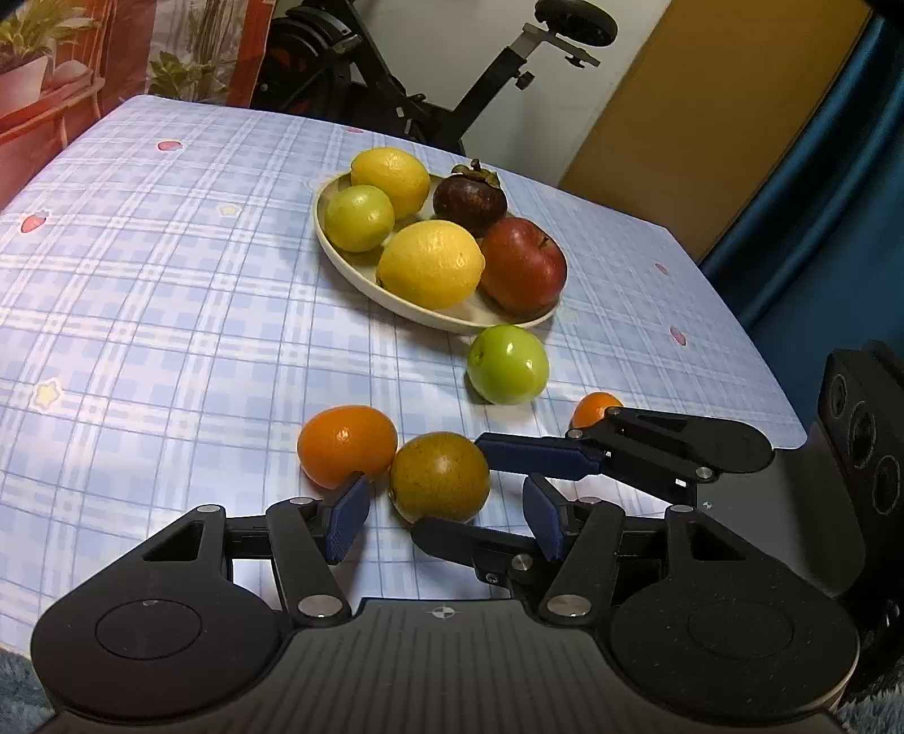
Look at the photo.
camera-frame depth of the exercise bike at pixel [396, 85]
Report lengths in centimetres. 87.7 centimetres from the camera.
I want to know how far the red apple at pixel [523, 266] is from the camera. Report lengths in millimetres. It's 254 millimetres away.
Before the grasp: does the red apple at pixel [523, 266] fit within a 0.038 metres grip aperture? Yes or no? No.
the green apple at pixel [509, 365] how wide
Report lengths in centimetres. About 4.3 centimetres, judging by the image.
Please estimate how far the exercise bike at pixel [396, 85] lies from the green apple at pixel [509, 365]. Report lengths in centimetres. Roughly 103.4 centimetres in a straight line.
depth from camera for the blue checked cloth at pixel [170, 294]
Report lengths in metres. It's roughly 0.188 metres from the lens.
